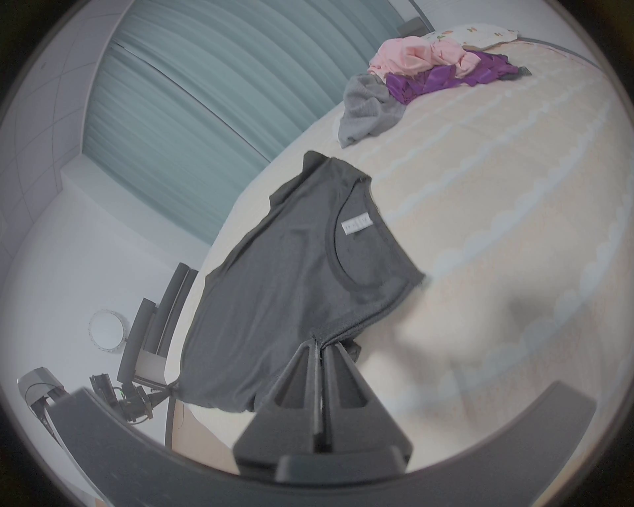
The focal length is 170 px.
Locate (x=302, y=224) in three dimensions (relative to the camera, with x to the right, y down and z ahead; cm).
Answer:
(-2.4, -4.6, 27.5)

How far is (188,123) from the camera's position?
1.12 m

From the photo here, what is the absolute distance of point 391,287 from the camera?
12.2 cm

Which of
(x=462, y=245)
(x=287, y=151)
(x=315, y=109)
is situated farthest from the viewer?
(x=315, y=109)

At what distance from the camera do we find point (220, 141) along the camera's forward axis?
4.279ft

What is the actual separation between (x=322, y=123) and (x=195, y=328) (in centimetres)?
104.7

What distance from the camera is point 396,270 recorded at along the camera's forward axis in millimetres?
135

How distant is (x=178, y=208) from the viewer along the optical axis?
6.081 feet

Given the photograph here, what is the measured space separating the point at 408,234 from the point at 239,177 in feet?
6.20

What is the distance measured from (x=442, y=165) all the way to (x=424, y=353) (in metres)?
0.19

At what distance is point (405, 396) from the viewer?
0.08m

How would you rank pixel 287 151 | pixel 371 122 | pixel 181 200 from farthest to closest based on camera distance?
pixel 181 200, pixel 287 151, pixel 371 122

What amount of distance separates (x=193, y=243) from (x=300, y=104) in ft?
7.49

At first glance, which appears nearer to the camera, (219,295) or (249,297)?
(249,297)

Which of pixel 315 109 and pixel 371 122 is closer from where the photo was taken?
pixel 371 122

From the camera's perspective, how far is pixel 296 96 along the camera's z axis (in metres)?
1.07

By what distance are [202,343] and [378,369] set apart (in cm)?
41.2

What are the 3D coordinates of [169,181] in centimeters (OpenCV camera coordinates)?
(-176.0, -84.5, 154.8)

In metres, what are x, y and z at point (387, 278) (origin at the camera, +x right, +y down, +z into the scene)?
(0.058, 0.021, 0.136)

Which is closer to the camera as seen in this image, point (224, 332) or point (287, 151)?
point (224, 332)

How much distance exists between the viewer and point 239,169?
5.066 feet

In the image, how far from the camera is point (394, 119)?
262mm

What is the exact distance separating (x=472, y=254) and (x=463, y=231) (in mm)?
22
